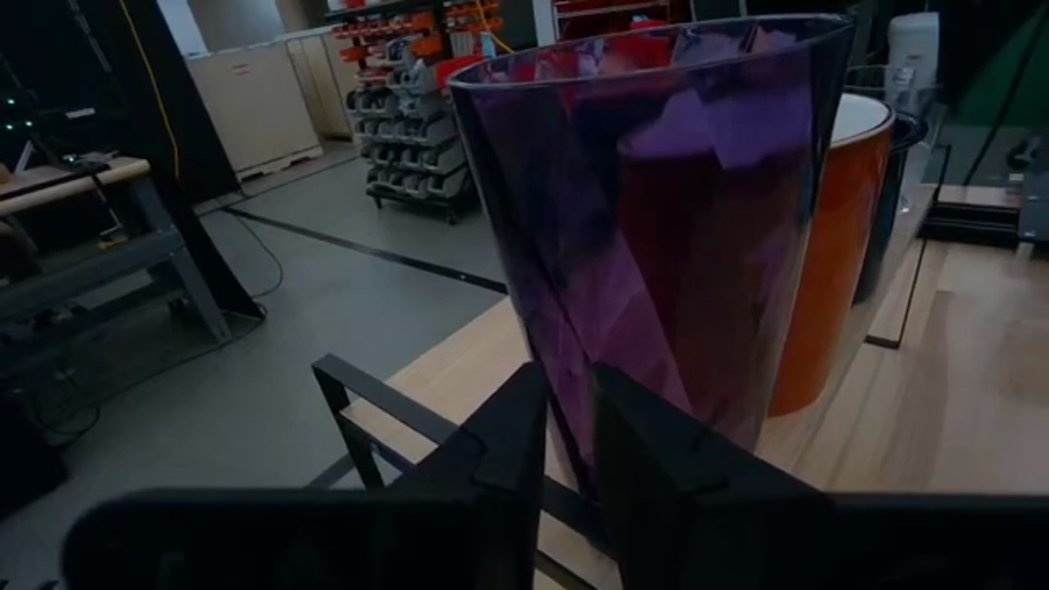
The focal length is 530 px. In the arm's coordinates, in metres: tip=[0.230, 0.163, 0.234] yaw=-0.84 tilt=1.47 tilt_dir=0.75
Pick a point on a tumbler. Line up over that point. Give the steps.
Tumbler: at (689, 246)
Where the gripper would land: below the picture
Gap right in the picture ≈ 0.026 m
Gap up in the picture ≈ 0.010 m
Picture right, in the arm's axes = (cos(yaw), sin(yaw)) = (cos(-0.84), sin(-0.84)) = (0.667, -0.745)
Picture up, in the arm's axes = (-sin(yaw), cos(yaw)) = (0.745, 0.667)
Move = gap right * picture right + gap up * picture up = 0.026 * (0.667, -0.745) + 0.010 * (0.745, 0.667) = (0.025, -0.013) m
Target = tip + move = (0.230, 0.163) + (0.025, -0.013) = (0.255, 0.150) m
Distance to move = sqrt(0.025^2 + (-0.013)^2) = 0.028 m
Lined up to begin with (within 0.02 m)? 0.028 >= 0.02, so no
